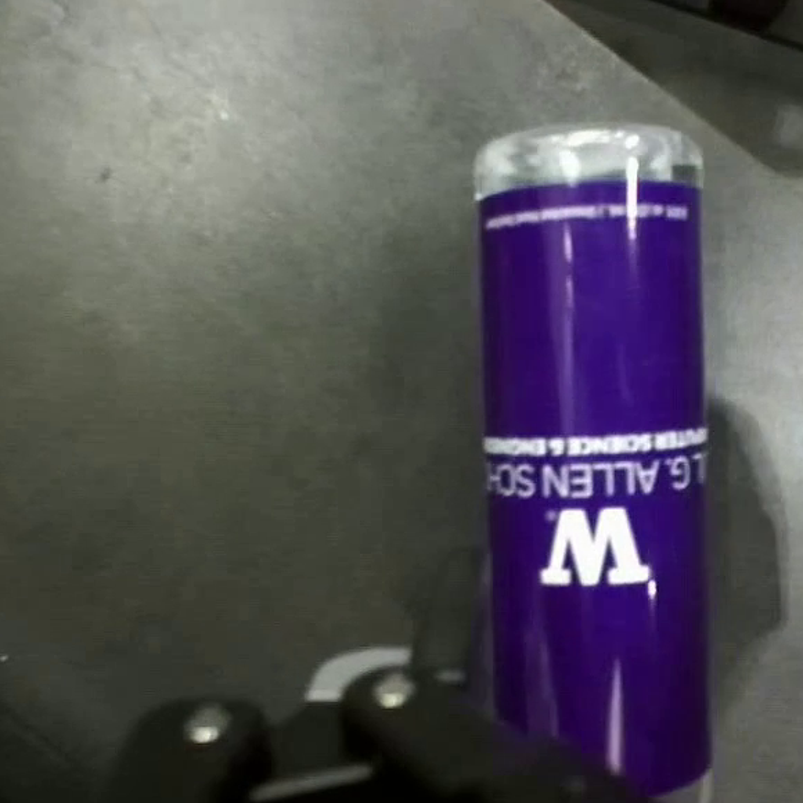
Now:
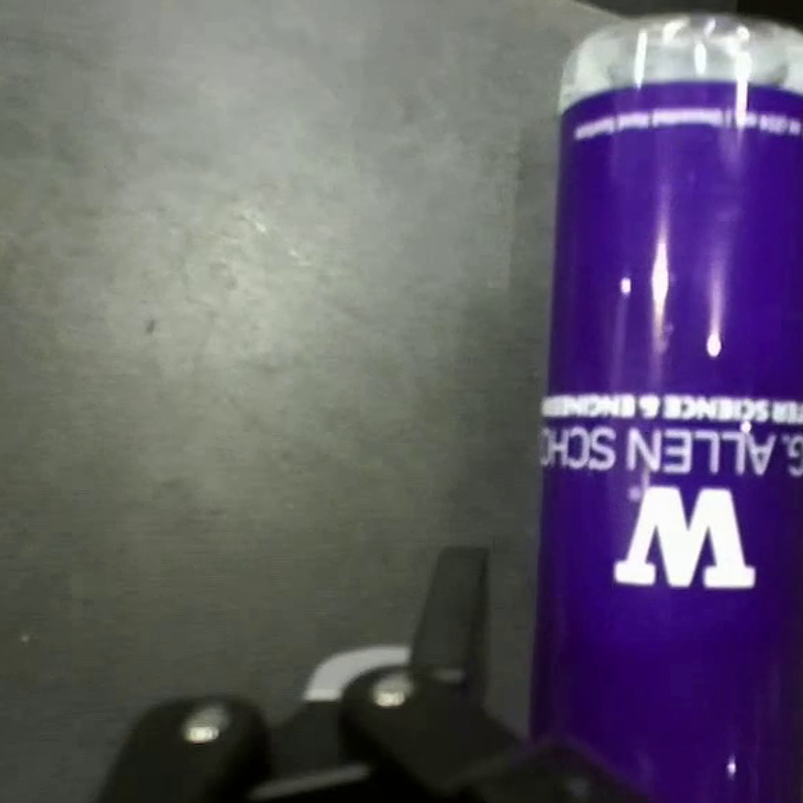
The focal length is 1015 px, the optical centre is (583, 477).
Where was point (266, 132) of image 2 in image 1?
[248, 33]
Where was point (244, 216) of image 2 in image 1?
[211, 101]
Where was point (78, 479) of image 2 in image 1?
[8, 290]
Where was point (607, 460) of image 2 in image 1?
moved
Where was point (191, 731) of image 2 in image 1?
on the gripper
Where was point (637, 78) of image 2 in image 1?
moved
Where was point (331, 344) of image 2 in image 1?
[263, 234]
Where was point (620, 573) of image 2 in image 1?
moved
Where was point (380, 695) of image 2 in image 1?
on the gripper
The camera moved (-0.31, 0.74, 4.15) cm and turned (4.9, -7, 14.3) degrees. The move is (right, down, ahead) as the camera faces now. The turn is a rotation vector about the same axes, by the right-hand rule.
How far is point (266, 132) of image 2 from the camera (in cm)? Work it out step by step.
In image 1: (248, 33)
Lens distortion: small
Corrected for the turn = (248, 33) rotated by (-4.9, 7, -14.3) degrees = (306, 220)
Shift in y = 220 - 132 = 88 px
Pixels from centre = 220 - 477 = -257 px
Depth = (focal length · move down - pixels from centre · move ahead) / shift = (1015 · 0.74 - (-257) · 4.15) / 88 = (751.1 - (-1066.55)) / 88 = 1817.65 / 88 = 20.7 cm
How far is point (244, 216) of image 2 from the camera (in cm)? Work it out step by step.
In image 1: (211, 101)
Lens distortion: small
Corrected for the turn = (211, 101) rotated by (-4.9, 7, -14.3) degrees = (287, 290)
Shift in y = 290 - 216 = 74 px
Pixels from centre = 290 - 477 = -187 px
Depth = (focal length · move down - pixels from centre · move ahead) / shift = (1015 · 0.74 - (-187) · 4.15) / 74 = (751.1 - (-776.05)) / 74 = 1527.15 / 74 = 20.6 cm
